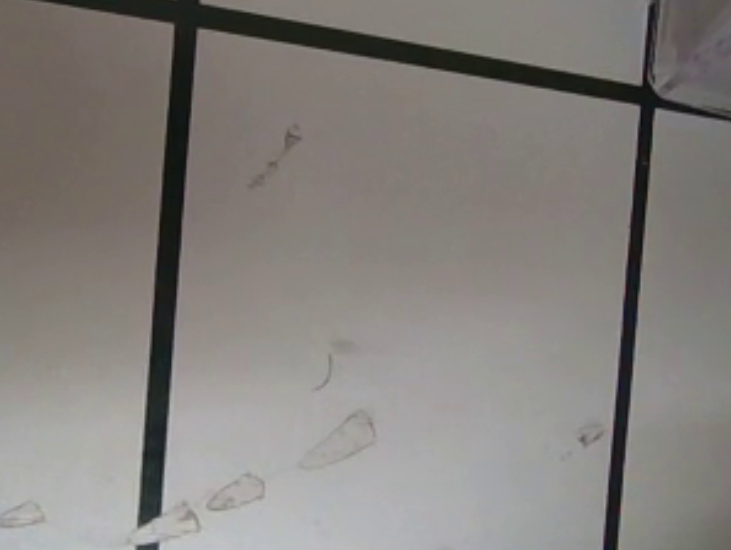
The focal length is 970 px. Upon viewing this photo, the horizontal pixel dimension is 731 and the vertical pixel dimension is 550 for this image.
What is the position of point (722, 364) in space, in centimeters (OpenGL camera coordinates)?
(7.8, -2.0, -21.9)

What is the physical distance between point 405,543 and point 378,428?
0.023 metres

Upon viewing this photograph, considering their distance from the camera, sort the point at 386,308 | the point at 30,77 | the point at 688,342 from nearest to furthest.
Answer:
the point at 30,77 → the point at 386,308 → the point at 688,342

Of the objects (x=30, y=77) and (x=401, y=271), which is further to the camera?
(x=401, y=271)

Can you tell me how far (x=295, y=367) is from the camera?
0.169m

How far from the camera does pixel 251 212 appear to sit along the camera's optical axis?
164 mm

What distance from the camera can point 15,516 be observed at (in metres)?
0.148

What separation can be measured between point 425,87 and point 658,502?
103 millimetres

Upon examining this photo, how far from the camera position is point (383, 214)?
0.577 feet

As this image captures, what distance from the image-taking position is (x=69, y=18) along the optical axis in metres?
0.148

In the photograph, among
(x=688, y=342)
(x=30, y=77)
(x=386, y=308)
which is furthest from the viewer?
(x=688, y=342)

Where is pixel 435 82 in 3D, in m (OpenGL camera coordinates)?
(0.013, 0.035, -0.179)

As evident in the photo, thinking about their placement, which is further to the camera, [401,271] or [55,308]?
[401,271]

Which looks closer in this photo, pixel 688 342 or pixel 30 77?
pixel 30 77

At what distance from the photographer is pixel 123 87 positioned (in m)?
0.152

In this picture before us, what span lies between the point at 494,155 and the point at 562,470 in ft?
0.213

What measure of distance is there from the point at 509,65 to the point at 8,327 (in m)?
0.104

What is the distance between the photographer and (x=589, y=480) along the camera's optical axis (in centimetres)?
20.2

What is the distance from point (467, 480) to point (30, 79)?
108mm

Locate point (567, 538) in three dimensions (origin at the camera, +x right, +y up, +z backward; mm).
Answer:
(41, -54, -200)

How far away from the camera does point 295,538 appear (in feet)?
0.561

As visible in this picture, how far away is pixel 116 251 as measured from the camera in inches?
6.03
